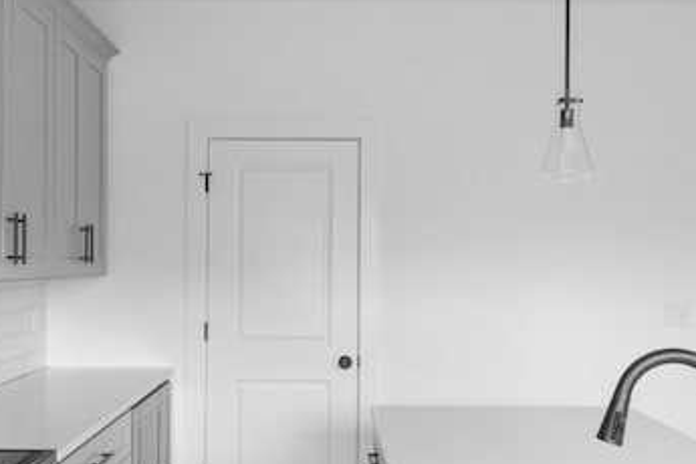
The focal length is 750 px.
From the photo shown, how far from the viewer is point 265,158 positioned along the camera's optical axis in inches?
144

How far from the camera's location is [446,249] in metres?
3.68

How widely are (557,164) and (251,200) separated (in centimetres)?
185

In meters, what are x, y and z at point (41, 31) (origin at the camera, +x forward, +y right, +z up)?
(2.76, -1.13, 0.74)

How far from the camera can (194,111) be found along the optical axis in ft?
12.0

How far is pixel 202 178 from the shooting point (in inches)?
143

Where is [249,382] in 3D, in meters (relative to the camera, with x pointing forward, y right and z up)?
(3.63, -0.49, -0.74)

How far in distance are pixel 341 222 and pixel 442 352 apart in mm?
805

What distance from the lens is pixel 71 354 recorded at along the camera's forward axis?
11.8 feet

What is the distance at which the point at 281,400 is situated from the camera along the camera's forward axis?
11.9 ft

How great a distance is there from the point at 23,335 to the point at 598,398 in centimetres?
274

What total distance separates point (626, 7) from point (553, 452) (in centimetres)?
254

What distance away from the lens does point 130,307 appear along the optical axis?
11.9 feet

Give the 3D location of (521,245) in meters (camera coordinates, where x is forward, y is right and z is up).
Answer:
(3.70, 0.85, -0.07)

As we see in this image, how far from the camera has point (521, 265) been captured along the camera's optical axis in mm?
3697

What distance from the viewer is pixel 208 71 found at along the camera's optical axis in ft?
12.1

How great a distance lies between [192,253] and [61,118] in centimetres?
94

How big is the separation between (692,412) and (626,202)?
109 centimetres
